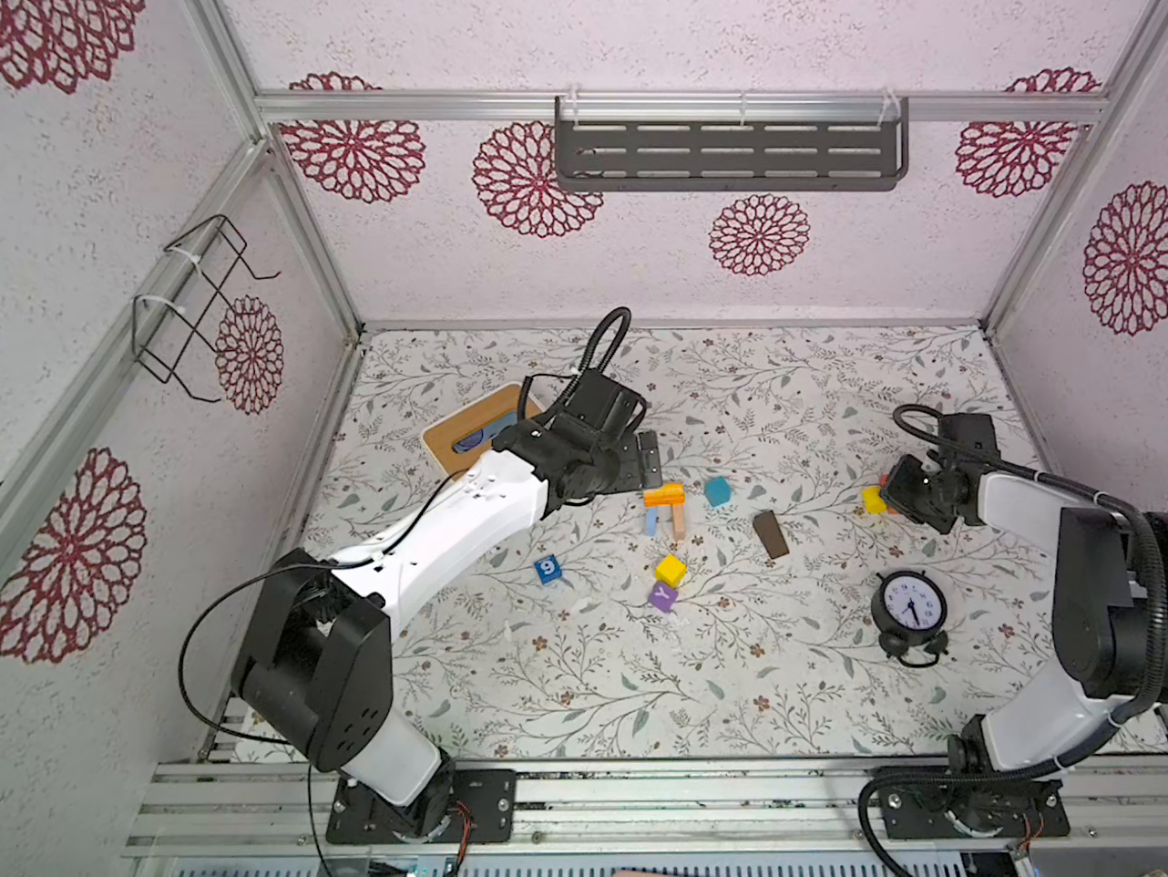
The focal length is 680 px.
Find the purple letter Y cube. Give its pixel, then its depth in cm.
(661, 595), 90.3 cm
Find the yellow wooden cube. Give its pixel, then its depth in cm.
(671, 572), 91.4 cm
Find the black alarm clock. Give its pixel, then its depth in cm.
(908, 607), 87.5 cm
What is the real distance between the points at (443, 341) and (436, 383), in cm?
9.6
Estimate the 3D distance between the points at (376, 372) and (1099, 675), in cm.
107.6
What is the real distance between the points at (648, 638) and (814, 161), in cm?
68.6
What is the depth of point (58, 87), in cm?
65.0
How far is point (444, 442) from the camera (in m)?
1.008
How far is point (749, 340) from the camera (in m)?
1.230
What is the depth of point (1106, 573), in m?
0.493
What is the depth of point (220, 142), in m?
0.902
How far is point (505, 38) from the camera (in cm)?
89.4
